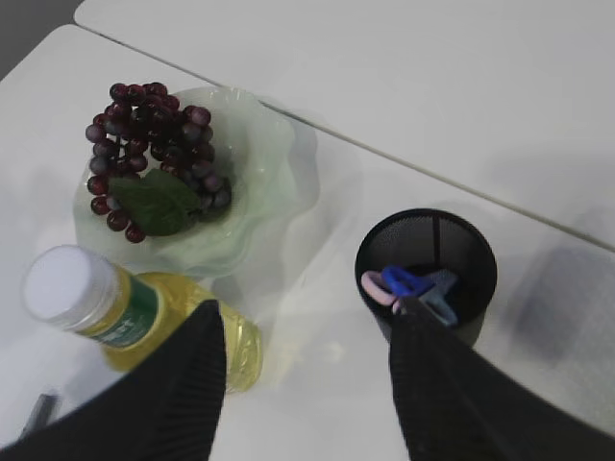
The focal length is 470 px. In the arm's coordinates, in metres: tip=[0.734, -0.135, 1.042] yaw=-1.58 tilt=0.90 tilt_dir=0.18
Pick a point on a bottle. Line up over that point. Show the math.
Bottle: at (75, 292)
Going straight down, the gripper lands at: (384, 395)
Error right in the image ≈ -0.123 m
Error up in the image ≈ 0.034 m
Image right, in the arm's axes = (cos(yaw), sin(yaw)) = (cos(-1.58), sin(-1.58)) = (-0.009, -1.000)
Image up, in the arm's axes = (-sin(yaw), cos(yaw)) = (1.000, -0.009)
Move = error right * image right + error up * image up = -0.123 * (-0.009, -1.000) + 0.034 * (1.000, -0.009) = (0.035, 0.123) m
Goal = tip + move = (0.734, -0.135) + (0.035, 0.123) = (0.769, -0.012) m
Length of the move = sqrt(0.035^2 + 0.123^2) = 0.128 m
Lined up before moving (within 0.02 m)? 0.128 >= 0.02, so no
